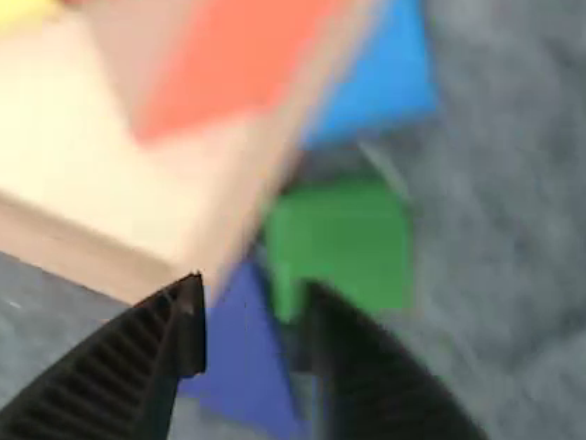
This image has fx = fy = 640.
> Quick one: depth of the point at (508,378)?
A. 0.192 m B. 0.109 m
A.
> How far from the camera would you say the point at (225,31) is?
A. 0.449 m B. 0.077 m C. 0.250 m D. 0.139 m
D.
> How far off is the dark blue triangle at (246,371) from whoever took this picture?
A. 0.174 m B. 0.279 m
A.
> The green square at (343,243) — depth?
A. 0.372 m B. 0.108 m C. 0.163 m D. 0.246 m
C.
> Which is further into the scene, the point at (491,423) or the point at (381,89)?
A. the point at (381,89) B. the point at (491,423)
B.
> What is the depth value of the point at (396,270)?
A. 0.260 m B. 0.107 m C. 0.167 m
C.
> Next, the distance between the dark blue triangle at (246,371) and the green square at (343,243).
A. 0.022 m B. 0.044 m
B.
